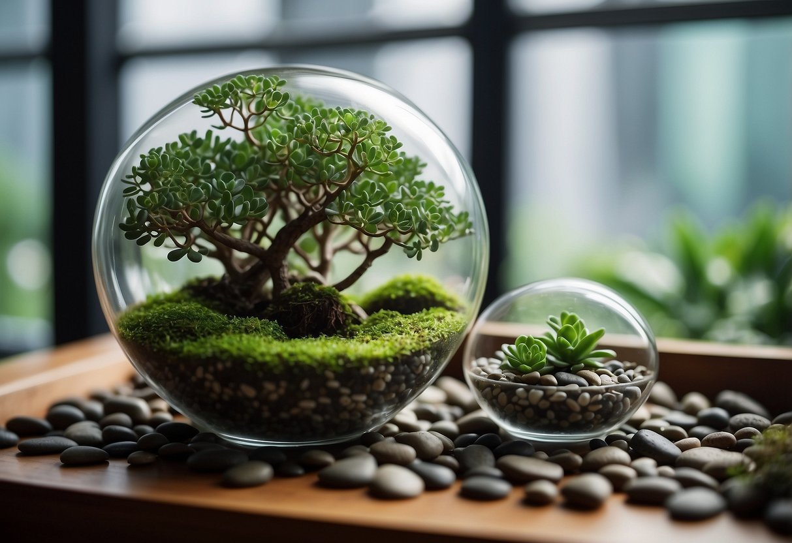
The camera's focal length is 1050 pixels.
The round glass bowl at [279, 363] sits 503 millimeters from the camera.
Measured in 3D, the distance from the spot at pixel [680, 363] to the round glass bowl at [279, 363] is 294 millimeters.
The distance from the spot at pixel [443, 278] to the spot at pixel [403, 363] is 79 millimeters.
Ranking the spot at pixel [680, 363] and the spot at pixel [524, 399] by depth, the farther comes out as the spot at pixel [680, 363].
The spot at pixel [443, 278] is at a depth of 589 millimeters.
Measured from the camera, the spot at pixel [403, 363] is 526 millimeters away.
